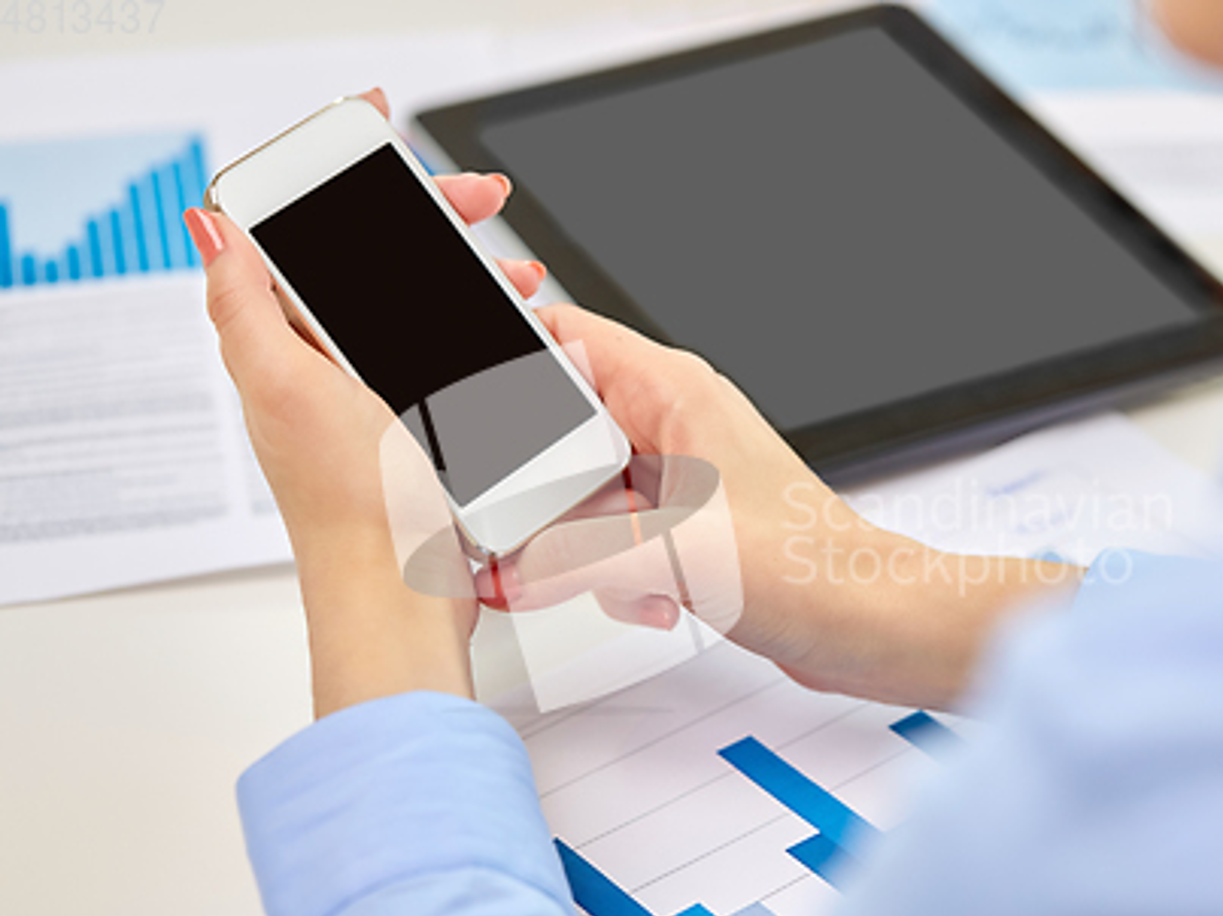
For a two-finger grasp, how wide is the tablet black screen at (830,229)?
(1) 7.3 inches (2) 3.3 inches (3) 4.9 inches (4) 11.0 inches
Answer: (3)
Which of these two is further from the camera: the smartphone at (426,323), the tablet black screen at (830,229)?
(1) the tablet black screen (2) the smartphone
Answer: (1)
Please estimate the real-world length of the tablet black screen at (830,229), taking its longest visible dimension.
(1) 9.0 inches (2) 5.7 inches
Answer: (1)
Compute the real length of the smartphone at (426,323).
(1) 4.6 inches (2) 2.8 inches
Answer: (1)
